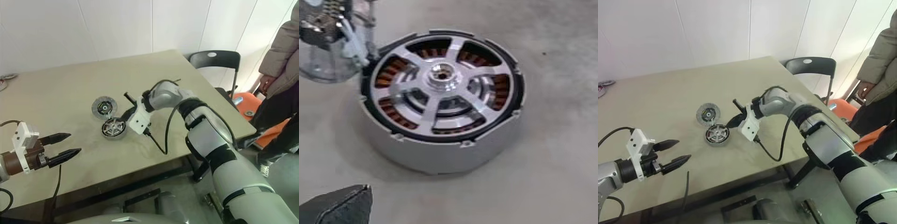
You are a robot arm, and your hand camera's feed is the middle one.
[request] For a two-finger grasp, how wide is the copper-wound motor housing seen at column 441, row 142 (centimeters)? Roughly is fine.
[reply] I'd estimate 9 cm.
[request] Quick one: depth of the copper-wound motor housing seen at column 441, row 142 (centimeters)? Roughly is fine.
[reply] Somewhere near 21 cm.
